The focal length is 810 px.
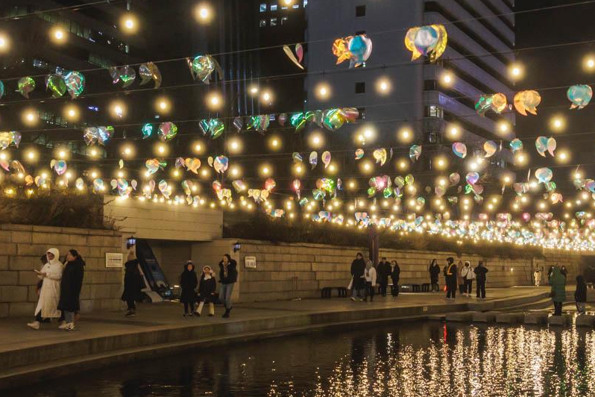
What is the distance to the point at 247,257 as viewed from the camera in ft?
98.8

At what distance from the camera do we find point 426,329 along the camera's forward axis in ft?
76.1

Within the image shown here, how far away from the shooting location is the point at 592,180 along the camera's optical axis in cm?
3650

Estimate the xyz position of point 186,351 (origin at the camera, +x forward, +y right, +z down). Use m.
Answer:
(16.55, -2.27, 3.11)

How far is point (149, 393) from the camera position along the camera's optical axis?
1101 centimetres

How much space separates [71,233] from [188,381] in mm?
10879

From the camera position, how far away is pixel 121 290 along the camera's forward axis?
23.9 meters

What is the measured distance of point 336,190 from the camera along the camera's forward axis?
42.4 meters

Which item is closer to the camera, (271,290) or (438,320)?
(438,320)

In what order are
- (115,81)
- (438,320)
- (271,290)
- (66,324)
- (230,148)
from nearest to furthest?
1. (66,324)
2. (115,81)
3. (438,320)
4. (271,290)
5. (230,148)

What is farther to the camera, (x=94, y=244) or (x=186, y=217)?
(x=186, y=217)

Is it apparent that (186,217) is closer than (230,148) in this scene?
Yes

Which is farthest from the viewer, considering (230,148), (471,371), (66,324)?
(230,148)

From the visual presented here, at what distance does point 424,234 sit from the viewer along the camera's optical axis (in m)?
51.4

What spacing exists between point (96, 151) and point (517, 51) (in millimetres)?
16095

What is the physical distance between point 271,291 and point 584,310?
11847 mm

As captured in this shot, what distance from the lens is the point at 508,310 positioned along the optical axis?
3369cm

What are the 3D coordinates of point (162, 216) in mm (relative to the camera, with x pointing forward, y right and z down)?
(30613, -5080, 659)

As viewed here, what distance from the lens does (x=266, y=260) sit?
104ft

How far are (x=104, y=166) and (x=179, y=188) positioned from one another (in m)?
6.72

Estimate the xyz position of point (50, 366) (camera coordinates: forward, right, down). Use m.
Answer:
(12.79, -3.85, 2.61)

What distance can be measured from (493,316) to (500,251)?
4299 centimetres

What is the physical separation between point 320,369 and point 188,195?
19.8 m
